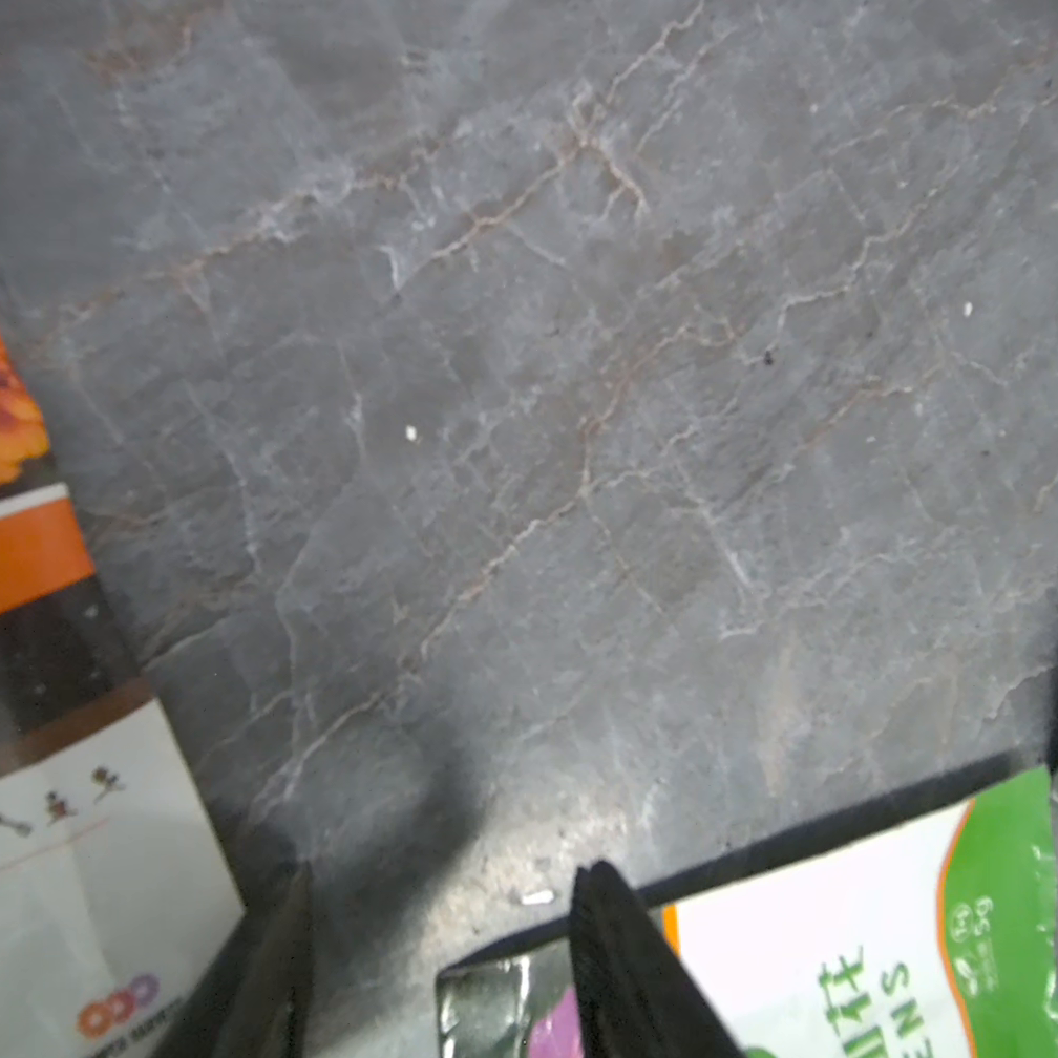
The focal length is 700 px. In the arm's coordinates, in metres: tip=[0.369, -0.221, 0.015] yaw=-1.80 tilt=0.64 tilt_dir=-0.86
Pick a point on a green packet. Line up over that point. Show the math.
Green packet: pixel (869, 961)
Where the gripper would land: (411, 852)
Offset right in the picture ≈ 0.096 m
Offset up in the picture ≈ -0.036 m
Picture right, in the arm's axes = (cos(yaw), sin(yaw)) = (cos(-1.80), sin(-1.80)) = (-0.227, -0.974)
Picture up, in the arm's axes = (-sin(yaw), cos(yaw)) = (0.974, -0.227)
Move = offset right × picture right + offset up × picture up = 0.096 × (-0.227, -0.974) + (-0.036) × (0.974, -0.227) = (-0.057, -0.085) m
New position = tip + move = (0.369, -0.221) + (-0.057, -0.085) = (0.312, -0.306) m
Distance to move = √((-0.057)² + (-0.085)²) = 0.102 m
Lined up to begin with (within 0.02 m)? 0.102 ≥ 0.02, so no
